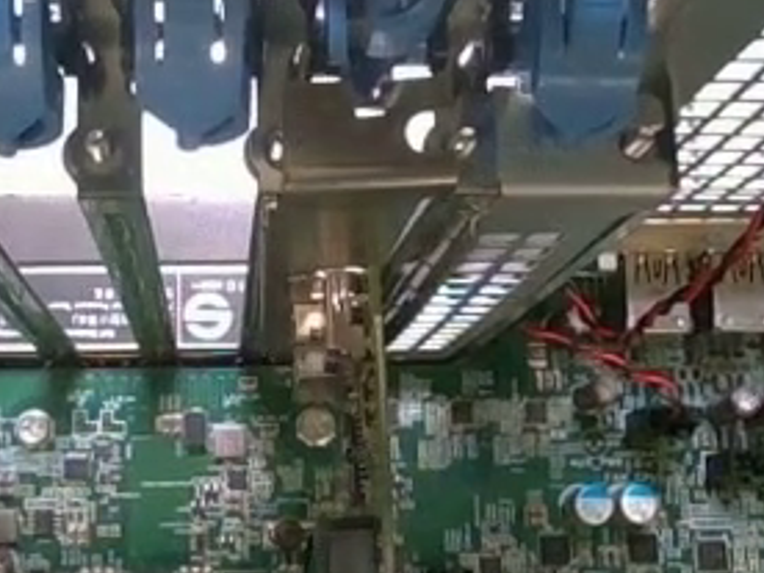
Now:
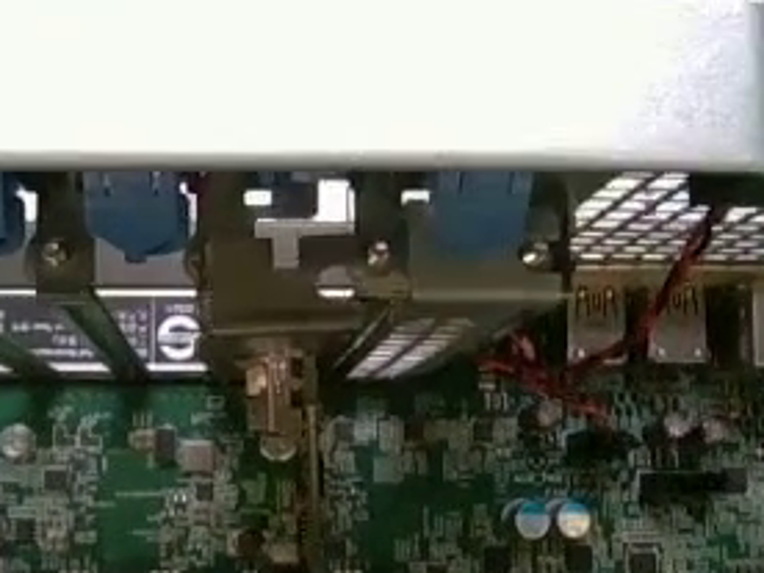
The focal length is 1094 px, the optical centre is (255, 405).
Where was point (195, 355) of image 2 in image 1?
[226, 331]
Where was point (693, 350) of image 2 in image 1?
[761, 318]
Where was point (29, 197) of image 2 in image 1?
[69, 81]
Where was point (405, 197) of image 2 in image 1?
[490, 84]
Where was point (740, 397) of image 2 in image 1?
out of view
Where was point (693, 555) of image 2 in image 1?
out of view
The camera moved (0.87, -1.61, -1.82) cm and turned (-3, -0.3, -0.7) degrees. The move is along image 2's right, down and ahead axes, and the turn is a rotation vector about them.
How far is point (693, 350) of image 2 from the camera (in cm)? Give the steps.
Match in image 1: (761, 318)
Lens distortion: small
With the camera's turn undone = (761, 318) rotated by (3, 0.3, 0.7) degrees = (772, 266)
Shift in y = 266 − 350 = -84 px
Pixels from centre = 266 − 405 = -139 px
Depth = (focal length × move down − pixels from centre × move ahead) / shift = (1094 × (-1.61) − (-139) × (-1.82)) / (-84) = (-1761.34 − 252.98) / (-84) = -2014.32 / (-84) = 24.0 cm
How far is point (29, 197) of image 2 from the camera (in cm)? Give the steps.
Match in image 1: (69, 81)
Lens distortion: small
With the camera's turn undone = (69, 81) rotated by (3, 0.3, 0.7) degrees = (76, 16)
Shift in y = 16 − 197 = -181 px
Pixels from centre = 16 − 405 = -389 px
Depth = (focal length × move down − pixels from centre × move ahead) / shift = (1094 × (-1.61) − (-389) × (-1.82)) / (-181) = (-1761.34 − 707.98) / (-181) = -2469.32 / (-181) = 13.6 cm
